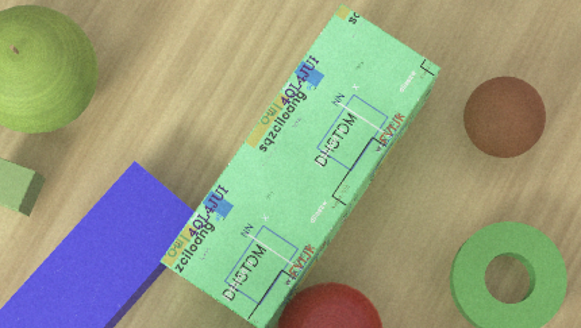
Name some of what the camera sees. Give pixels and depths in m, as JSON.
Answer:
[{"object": "box", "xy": [303, 169], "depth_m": 0.612}, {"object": "ball", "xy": [504, 116], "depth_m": 0.634}]

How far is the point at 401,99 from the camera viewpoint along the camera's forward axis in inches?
24.35

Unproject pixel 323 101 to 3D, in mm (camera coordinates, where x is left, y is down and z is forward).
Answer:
(-19, -36, 619)

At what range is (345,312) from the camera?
0.61m

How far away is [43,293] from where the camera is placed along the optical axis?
2.108ft

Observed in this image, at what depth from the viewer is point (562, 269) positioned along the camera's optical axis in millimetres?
647

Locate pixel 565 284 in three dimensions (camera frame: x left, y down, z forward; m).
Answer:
(-0.170, 0.074, 0.645)

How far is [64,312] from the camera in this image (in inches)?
25.20

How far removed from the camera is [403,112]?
2.024 feet

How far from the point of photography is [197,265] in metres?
0.60

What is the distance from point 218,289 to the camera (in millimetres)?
600
